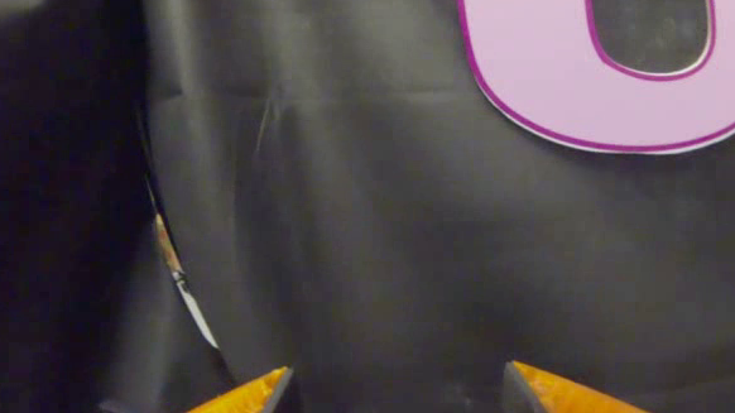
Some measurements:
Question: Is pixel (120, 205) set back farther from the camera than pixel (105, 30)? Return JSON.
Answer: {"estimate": true}

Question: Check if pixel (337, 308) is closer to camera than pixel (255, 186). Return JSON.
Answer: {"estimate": false}

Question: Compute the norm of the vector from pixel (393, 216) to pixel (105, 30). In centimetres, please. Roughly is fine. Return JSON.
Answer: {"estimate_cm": 30}

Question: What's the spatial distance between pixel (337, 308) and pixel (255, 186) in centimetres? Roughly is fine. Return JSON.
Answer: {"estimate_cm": 15}

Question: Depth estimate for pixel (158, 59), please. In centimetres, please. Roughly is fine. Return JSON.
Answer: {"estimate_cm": 28}

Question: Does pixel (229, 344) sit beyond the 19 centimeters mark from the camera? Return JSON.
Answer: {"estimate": true}

